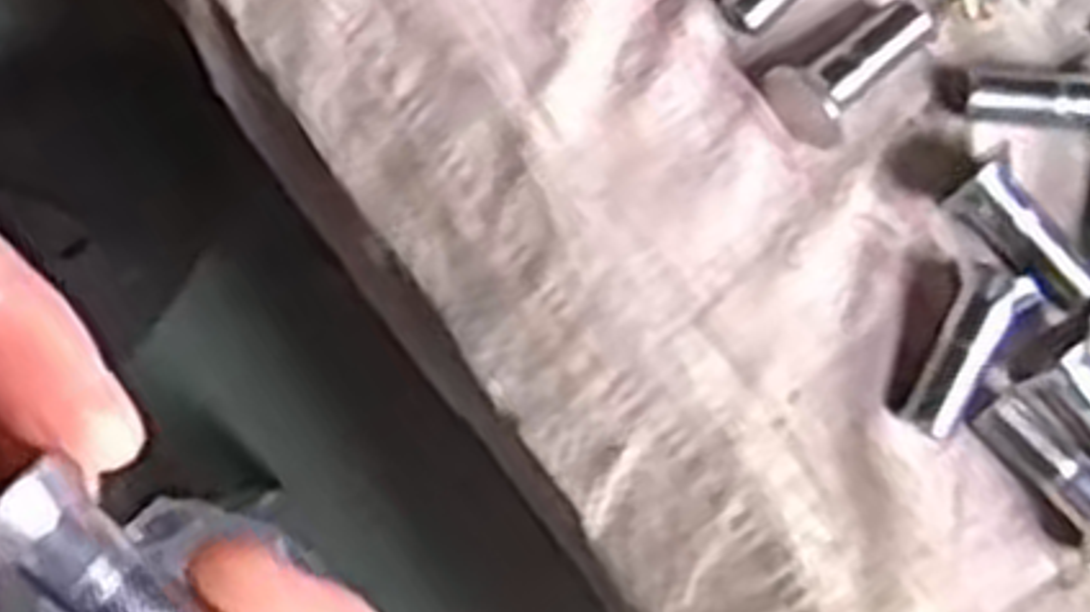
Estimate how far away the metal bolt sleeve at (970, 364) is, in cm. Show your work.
Endpoints: (1028, 276), (920, 430)
Actual size: about 3.7 cm
Size in the image = sqrt((1028 - 920)^2 + (430 - 276)^2) = 188 px
Focal length: about 1950 px
Depth = focal length * actual size / size in the image = 1950 * 3.7 / 188 = 38.4 cm
